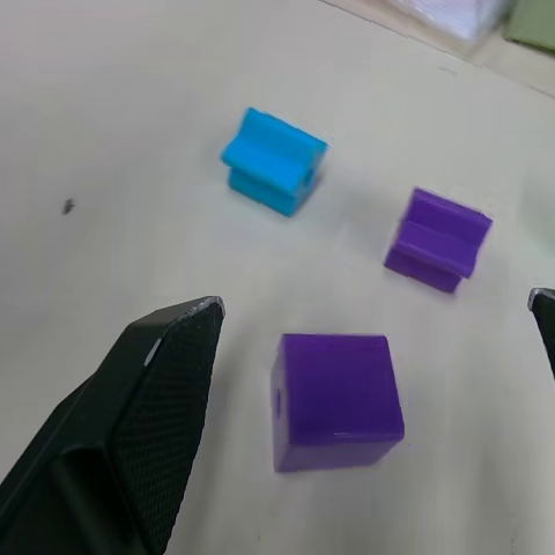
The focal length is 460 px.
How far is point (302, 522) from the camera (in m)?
0.11
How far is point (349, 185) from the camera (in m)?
0.20
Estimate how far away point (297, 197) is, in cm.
17.3
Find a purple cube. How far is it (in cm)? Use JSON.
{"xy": [337, 400], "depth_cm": 10.8}
